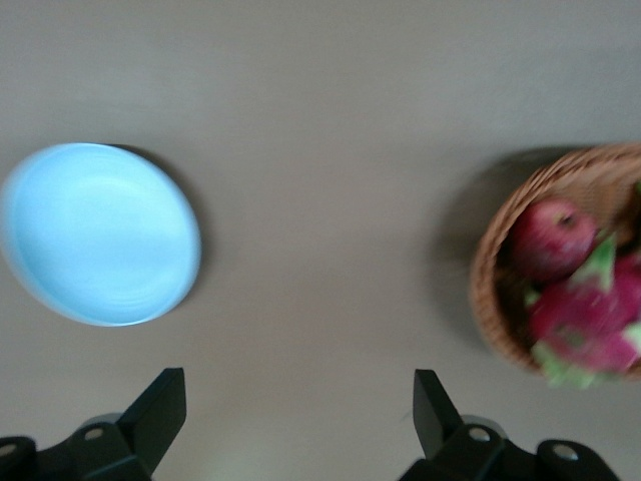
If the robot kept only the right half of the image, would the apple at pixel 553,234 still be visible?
Yes

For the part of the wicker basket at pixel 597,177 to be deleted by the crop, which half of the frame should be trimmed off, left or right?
Right

